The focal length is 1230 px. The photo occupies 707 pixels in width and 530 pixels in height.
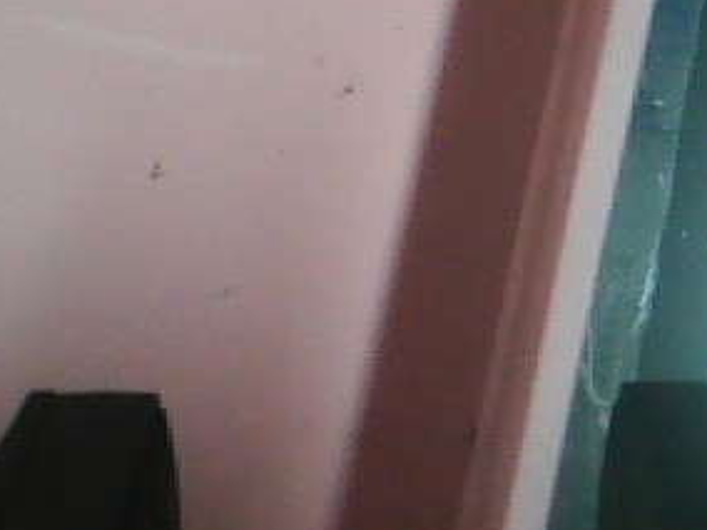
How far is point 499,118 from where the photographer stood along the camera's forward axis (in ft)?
0.75

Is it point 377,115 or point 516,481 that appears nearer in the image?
point 516,481

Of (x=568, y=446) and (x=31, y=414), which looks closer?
(x=31, y=414)

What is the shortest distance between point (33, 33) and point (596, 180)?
0.464 ft

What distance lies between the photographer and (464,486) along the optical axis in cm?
22.6

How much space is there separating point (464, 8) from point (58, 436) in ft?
0.49

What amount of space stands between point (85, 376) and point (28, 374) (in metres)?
0.01

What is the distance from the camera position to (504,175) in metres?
0.23

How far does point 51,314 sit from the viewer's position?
0.782 ft

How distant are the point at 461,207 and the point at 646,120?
0.122 ft

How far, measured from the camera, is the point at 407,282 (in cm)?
22.9

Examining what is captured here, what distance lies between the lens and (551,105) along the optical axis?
0.23 m

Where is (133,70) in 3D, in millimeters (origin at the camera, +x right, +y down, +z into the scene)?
(-43, -38, 239)

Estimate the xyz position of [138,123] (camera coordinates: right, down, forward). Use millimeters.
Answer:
(-42, -27, 238)

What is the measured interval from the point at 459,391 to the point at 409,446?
13 millimetres

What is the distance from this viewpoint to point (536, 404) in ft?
0.45

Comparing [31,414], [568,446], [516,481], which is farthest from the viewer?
[568,446]

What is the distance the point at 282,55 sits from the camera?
23.5 centimetres

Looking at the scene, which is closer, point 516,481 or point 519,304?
point 516,481

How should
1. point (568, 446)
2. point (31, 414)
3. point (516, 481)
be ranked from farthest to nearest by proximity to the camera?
point (568, 446) → point (516, 481) → point (31, 414)

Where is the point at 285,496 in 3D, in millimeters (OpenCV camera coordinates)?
(-12, 42, 230)

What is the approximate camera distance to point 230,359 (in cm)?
23.3

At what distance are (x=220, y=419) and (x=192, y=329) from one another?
17 millimetres
